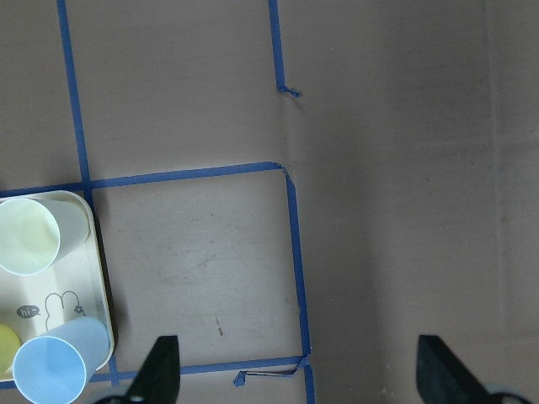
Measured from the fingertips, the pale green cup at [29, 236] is 432mm away.
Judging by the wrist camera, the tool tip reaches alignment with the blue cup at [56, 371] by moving down.
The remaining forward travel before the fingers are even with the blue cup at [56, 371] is 269mm.
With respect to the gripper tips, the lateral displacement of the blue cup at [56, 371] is 263mm left.
